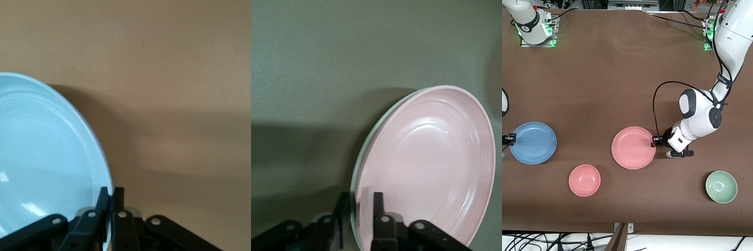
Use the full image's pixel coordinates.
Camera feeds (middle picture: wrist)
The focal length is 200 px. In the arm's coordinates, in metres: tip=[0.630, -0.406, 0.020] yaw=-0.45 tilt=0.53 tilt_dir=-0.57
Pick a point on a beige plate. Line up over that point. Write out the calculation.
Beige plate: pixel (357, 172)
Where the gripper would land: (358, 200)
Offset right in the picture: about 0.000 m
Offset up in the picture: about 0.025 m
Picture right, in the arm's axes = (cos(yaw), sin(yaw)) = (cos(-0.45), sin(-0.45)) = (0.900, -0.435)
Picture up, in the arm's axes = (-sin(yaw), cos(yaw)) = (0.435, 0.900)
Move = offset right * picture right + offset up * picture up = 0.000 * (0.900, -0.435) + 0.025 * (0.435, 0.900) = (0.011, 0.023) m
Target = tip + move = (0.630, -0.406) + (0.011, 0.023) = (0.641, -0.383) m
Distance to move = sqrt(0.011^2 + 0.023^2) = 0.025 m
Lined up before the move (within 0.02 m)? 0.025 >= 0.02, so no
